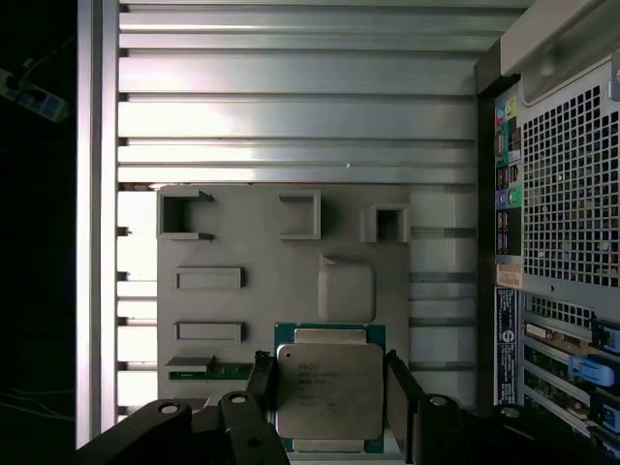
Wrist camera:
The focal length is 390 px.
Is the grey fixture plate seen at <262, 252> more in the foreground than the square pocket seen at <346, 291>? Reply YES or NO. NO
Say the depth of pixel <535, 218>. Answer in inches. 10.5
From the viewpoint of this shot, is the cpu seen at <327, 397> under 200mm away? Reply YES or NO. YES
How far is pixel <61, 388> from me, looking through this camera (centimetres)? 116.9
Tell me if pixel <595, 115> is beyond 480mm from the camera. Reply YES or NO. NO
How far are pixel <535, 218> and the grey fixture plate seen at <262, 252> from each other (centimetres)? 21.0
